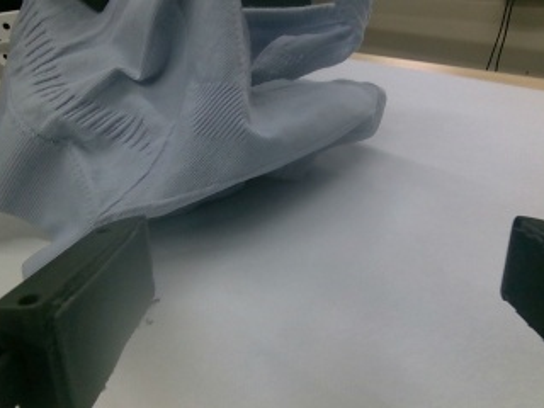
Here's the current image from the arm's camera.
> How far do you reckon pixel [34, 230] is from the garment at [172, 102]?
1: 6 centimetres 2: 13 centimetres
2
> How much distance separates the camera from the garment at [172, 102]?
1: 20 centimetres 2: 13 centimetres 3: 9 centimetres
1
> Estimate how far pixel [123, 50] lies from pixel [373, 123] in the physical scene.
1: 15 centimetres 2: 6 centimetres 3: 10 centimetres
1
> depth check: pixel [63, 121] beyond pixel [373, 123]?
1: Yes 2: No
2
